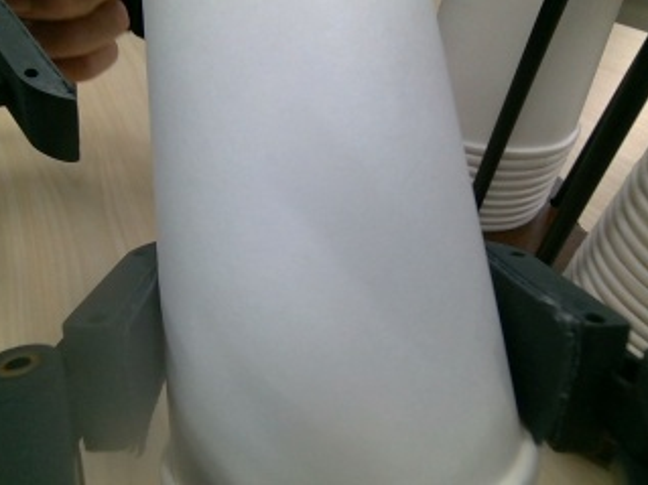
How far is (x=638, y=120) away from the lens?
32.1 cm

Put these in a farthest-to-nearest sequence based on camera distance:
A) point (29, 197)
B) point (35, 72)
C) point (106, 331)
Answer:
point (29, 197) > point (35, 72) > point (106, 331)

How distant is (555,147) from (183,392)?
178 mm

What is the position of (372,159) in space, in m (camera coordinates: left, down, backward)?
(-0.006, -0.011, -0.058)

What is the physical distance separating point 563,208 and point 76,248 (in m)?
0.21

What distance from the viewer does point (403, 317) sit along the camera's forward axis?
2.29 inches

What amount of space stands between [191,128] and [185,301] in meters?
0.02

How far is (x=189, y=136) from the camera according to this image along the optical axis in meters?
0.06

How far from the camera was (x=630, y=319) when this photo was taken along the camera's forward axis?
0.15m

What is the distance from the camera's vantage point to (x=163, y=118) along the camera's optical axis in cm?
6.4

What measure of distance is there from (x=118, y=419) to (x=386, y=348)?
0.127 feet

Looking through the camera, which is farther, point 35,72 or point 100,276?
point 100,276

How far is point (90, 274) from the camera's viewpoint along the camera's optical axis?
0.20 metres

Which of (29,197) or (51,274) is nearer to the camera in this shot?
(51,274)

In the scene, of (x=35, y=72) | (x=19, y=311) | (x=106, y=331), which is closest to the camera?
(x=106, y=331)

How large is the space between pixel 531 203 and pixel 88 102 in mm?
297

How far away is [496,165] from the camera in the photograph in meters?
0.17

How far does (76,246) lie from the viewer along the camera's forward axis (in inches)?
8.24

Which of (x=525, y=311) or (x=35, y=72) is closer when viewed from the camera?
(x=525, y=311)

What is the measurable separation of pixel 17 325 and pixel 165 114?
0.537 feet

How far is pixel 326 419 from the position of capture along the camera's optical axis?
55mm

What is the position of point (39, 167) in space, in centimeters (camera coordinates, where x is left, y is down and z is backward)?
(17.2, -4.6, -25.2)

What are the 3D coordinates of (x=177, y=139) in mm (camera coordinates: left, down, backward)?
(21, -15, -62)
